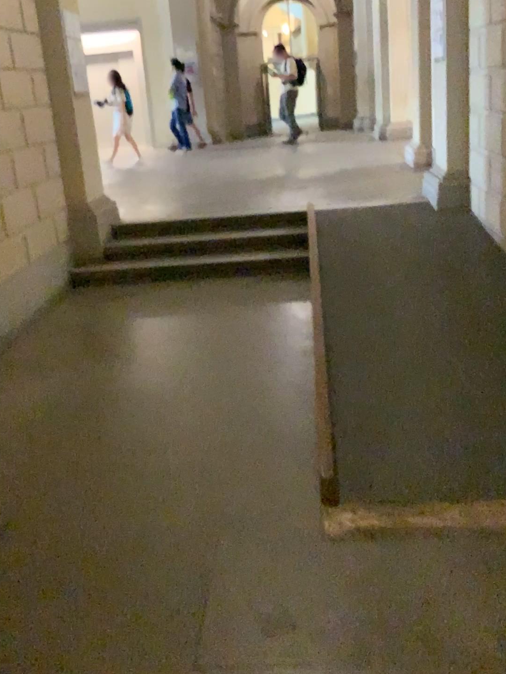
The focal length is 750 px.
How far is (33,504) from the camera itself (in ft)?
9.67

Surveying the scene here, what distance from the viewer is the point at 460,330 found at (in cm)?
398

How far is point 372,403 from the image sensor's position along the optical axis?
3367mm

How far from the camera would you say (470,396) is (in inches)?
132

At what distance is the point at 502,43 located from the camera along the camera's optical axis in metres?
4.59

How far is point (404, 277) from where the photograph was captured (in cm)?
477

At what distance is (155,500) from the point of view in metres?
2.90

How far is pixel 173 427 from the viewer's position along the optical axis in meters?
3.50

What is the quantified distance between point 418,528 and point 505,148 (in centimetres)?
300

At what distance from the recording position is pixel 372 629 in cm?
215

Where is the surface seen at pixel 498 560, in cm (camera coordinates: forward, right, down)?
(240, 77, 70)

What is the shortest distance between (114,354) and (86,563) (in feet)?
6.98

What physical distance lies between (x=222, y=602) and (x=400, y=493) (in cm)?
80

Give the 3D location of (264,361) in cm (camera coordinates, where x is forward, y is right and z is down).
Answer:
(423, 6, 13)

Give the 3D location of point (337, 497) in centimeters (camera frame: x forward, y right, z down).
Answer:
(277, 31, 58)

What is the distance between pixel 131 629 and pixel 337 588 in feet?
2.06

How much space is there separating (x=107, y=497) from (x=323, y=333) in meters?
1.57
